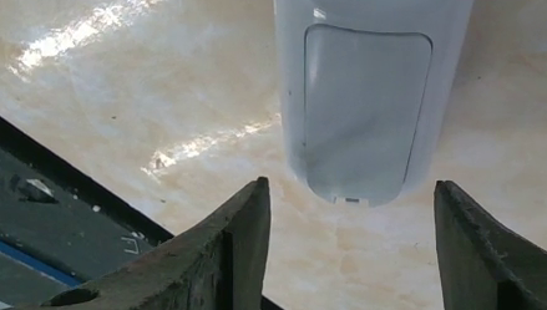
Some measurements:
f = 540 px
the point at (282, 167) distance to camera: 19 cm
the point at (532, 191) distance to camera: 18 cm
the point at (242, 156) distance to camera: 19 cm
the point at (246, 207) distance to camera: 12 cm
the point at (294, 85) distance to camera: 13 cm
